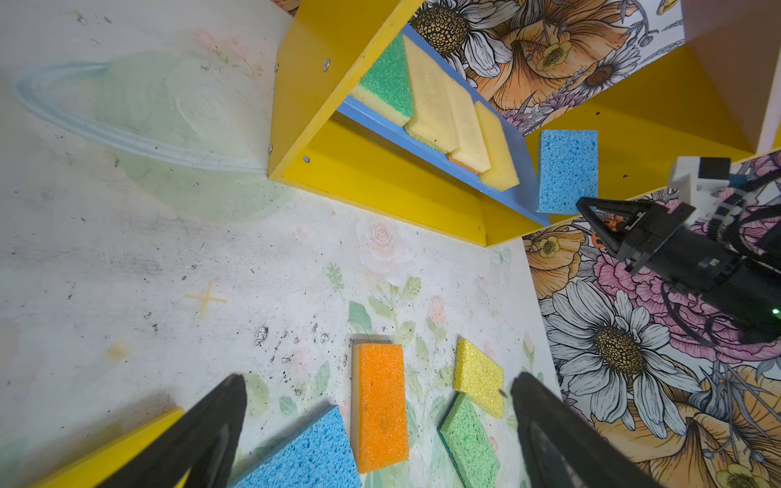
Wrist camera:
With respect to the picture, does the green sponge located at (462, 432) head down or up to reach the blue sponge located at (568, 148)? up
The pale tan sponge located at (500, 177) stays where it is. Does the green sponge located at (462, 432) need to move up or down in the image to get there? up
